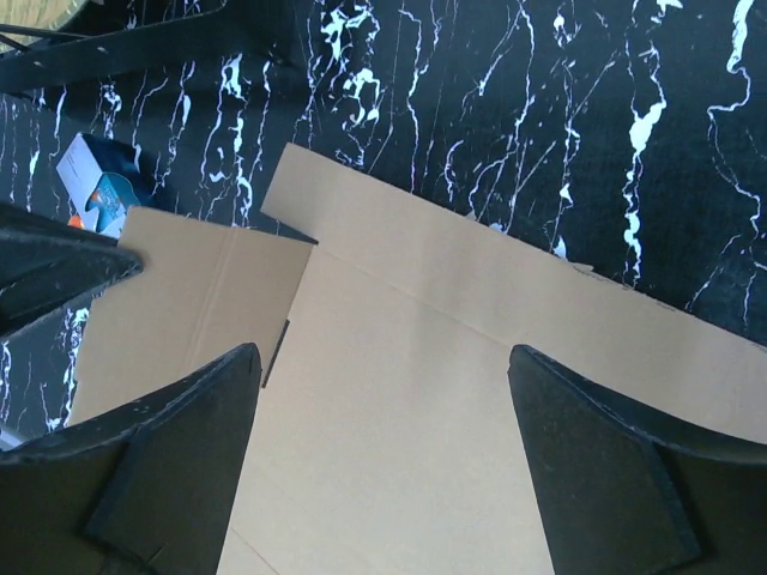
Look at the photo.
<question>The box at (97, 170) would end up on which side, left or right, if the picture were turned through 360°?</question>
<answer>Left.</answer>
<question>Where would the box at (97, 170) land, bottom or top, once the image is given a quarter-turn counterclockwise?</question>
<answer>Bottom.</answer>
